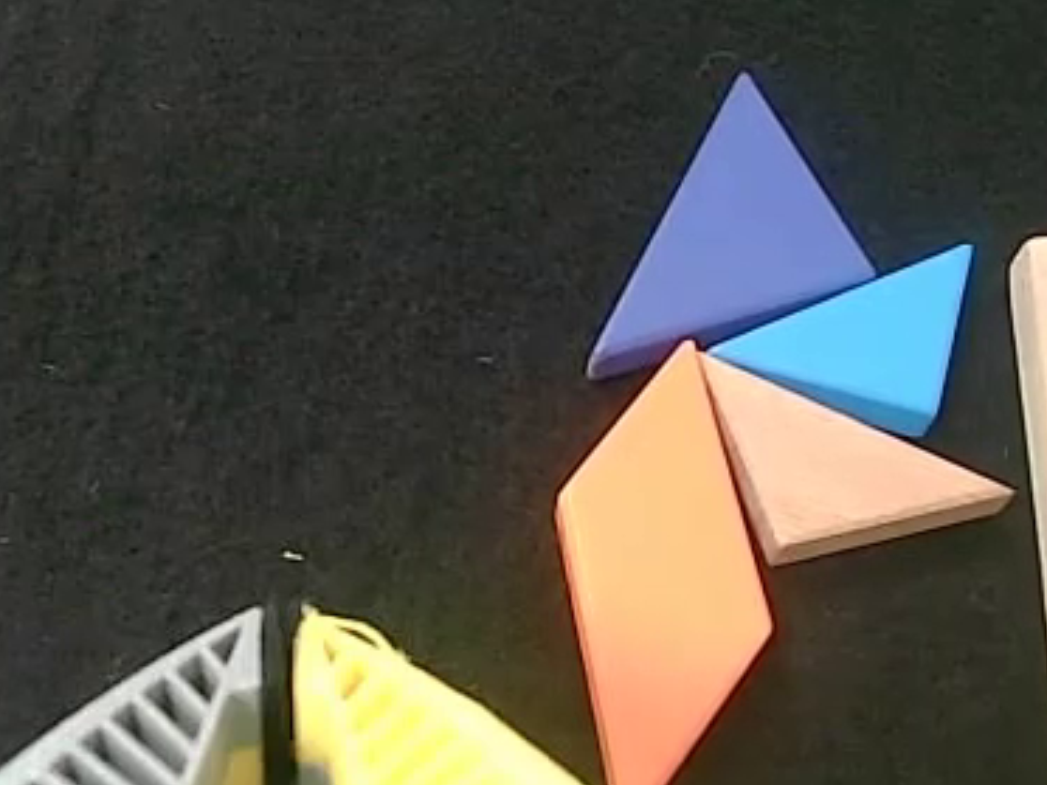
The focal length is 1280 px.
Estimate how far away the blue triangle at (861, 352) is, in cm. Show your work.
True span: about 2.3 cm
Endpoints: (839, 296), (894, 434)
Apparent span = sqrt((894 - 839)^2 + (434 - 296)^2) = 149 px
Distance = focal length * true span / apparent span = 1280 * 2.3 / 149 = 19.8 cm
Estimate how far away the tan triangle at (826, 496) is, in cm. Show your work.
True span: about 2.2 cm
Endpoints: (798, 561), (860, 422)
Apparent span = sqrt((860 - 798)^2 + (561 - 422)^2) = 152 px
Distance = focal length * true span / apparent span = 1280 * 2.2 / 152 = 18.5 cm
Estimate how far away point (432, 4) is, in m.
0.242
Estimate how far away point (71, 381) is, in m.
0.207
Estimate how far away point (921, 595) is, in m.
0.177
